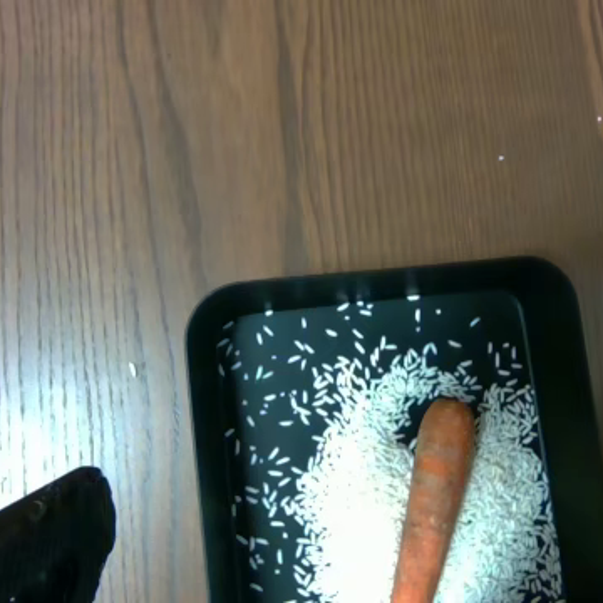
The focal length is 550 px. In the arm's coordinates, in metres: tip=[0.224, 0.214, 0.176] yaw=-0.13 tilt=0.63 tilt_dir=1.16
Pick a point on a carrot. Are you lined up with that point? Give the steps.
Carrot: at (448, 426)
Going straight down, the gripper lands at: (283, 420)
Gap right in the picture ≈ 0.078 m
Gap up in the picture ≈ -0.001 m
Picture right, in the arm's axes = (cos(yaw), sin(yaw)) = (cos(-0.13), sin(-0.13)) = (0.992, -0.130)
Picture up, in the arm's axes = (-sin(yaw), cos(yaw)) = (0.130, 0.992)
Move = gap right × picture right + gap up × picture up = 0.078 × (0.992, -0.130) + (-0.001) × (0.130, 0.992) = (0.077, -0.011) m
New position = tip + move = (0.224, 0.214) + (0.077, -0.011) = (0.301, 0.203) m
Distance to move = √(0.077² + (-0.011)²) = 0.078 m
Lined up (within 0.02 m)? 0.078 ≥ 0.02, so no
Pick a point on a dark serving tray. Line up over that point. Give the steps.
Dark serving tray: at (515, 292)
Going straight down, the gripper lands at: (283, 420)
Gap right in the picture ≈ 0.124 m
Gap up in the picture ≈ 0.070 m
Picture right, in the arm's axes = (cos(yaw), sin(yaw)) = (cos(-0.13), sin(-0.13)) = (0.992, -0.130)
Picture up, in the arm's axes = (-sin(yaw), cos(yaw)) = (0.130, 0.992)
Move = gap right × picture right + gap up × picture up = 0.124 × (0.992, -0.130) + 0.070 × (0.130, 0.992) = (0.132, 0.053) m
New position = tip + move = (0.224, 0.214) + (0.132, 0.053) = (0.356, 0.267) m
Distance to move = √(0.132² + 0.053²) = 0.142 m
Lined up to begin with (within 0.02 m)? 0.142 ≥ 0.02, so no
